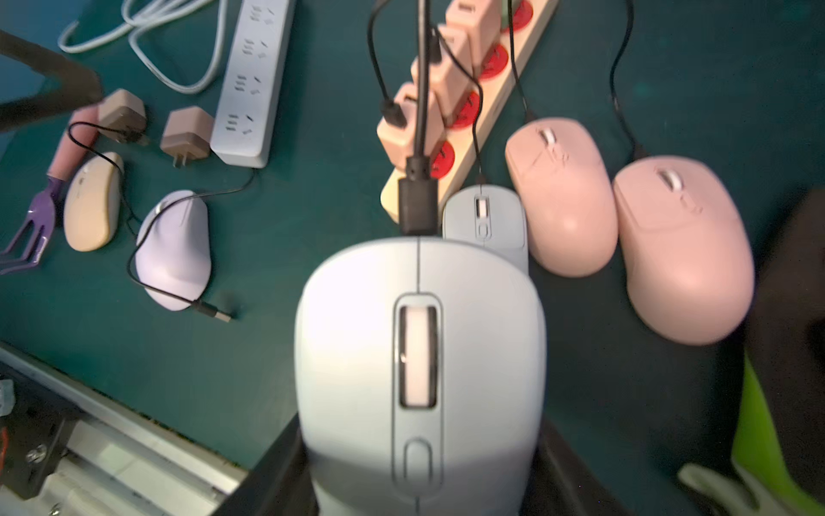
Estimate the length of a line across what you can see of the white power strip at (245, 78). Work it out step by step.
True span ≈ 5.5 cm
Edges: (225, 75), (280, 85)
Span in pixels = √((280 - 225)² + (85 - 75)²) = 56 px
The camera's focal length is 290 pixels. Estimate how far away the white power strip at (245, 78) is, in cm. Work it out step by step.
Distance from the camera = focal length × true span / span in pixels = 290 × 5.5 / 56 = 28.5 cm
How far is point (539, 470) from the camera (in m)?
0.076
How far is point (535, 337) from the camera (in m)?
0.075
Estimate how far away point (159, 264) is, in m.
0.256
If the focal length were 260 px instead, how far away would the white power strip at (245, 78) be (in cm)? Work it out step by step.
Distance from the camera = focal length × true span / span in pixels = 260 × 5.5 / 56 = 25.5 cm
